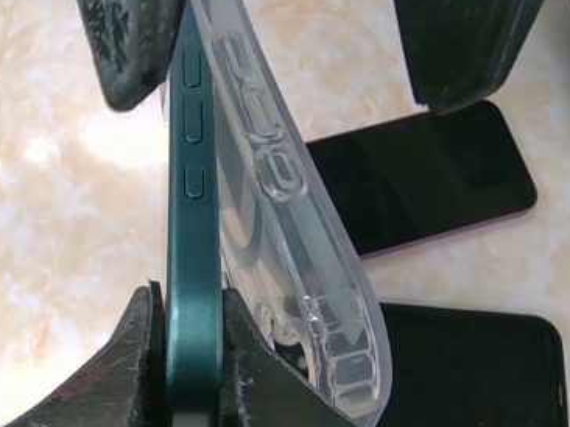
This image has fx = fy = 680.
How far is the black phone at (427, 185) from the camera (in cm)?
38.5
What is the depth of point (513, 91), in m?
0.390
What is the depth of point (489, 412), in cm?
32.7
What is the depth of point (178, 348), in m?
0.097
